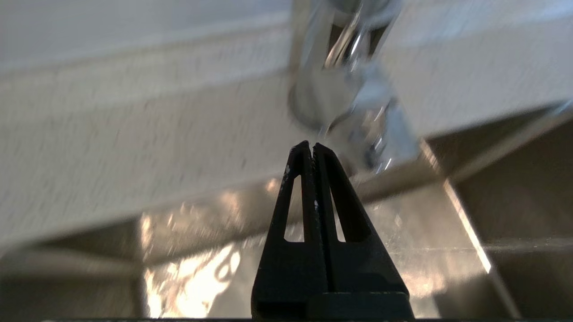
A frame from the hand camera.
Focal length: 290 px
Which is more close to camera, the spot at pixel column 390, row 188 or the spot at pixel column 246, row 115? Looks like the spot at pixel column 246, row 115.
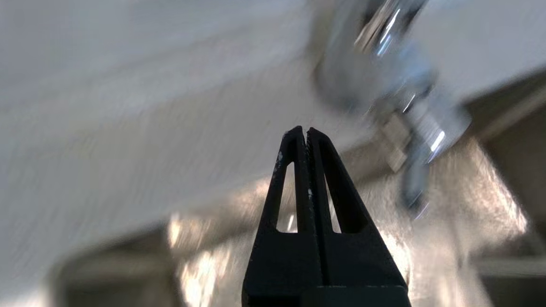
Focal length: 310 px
Which is more close to camera, the spot at pixel column 241, row 107 or the spot at pixel column 476, row 195? Looks like the spot at pixel column 241, row 107.
